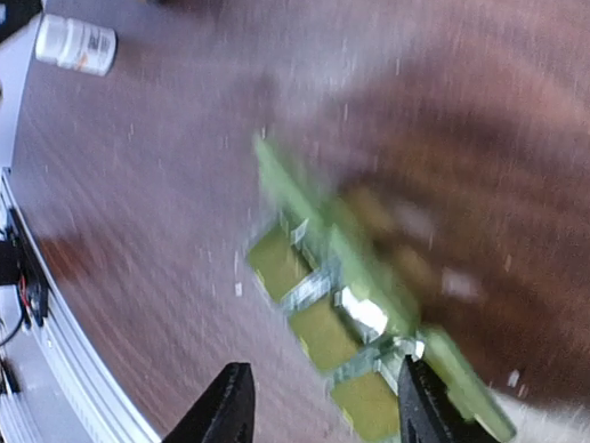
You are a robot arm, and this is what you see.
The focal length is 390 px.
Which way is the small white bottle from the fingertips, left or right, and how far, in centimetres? 17.9 cm left
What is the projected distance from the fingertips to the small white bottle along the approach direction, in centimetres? 17.9 cm
